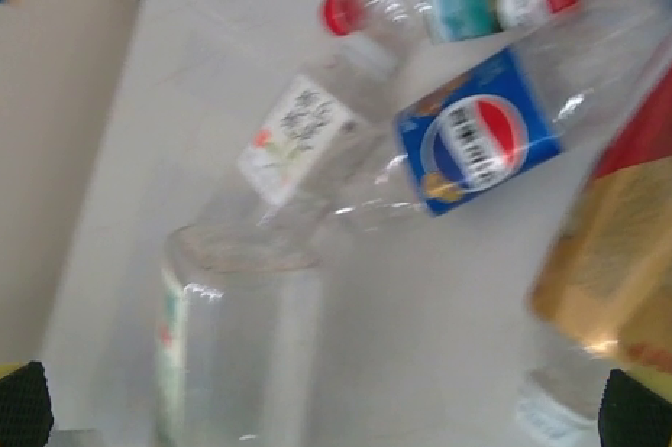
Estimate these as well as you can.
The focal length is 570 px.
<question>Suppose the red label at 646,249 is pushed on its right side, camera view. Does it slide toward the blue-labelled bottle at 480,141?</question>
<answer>yes</answer>
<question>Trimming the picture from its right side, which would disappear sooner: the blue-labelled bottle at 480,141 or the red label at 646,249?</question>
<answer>the red label</answer>
